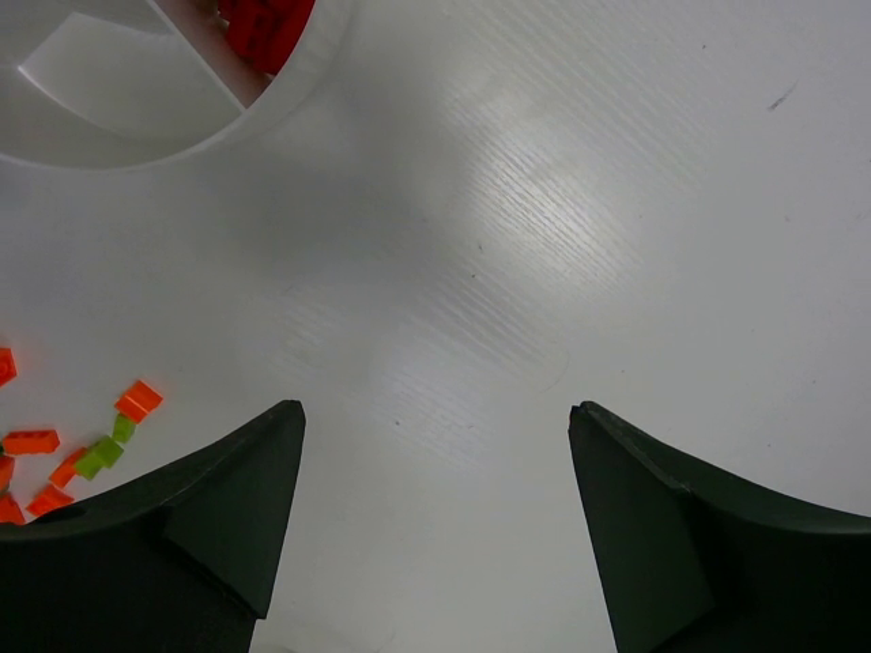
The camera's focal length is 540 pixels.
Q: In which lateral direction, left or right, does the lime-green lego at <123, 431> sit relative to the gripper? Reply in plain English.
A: That's left.
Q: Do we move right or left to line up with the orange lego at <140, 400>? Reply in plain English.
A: That's left.
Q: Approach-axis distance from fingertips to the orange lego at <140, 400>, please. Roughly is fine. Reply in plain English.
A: Estimated 77 mm.
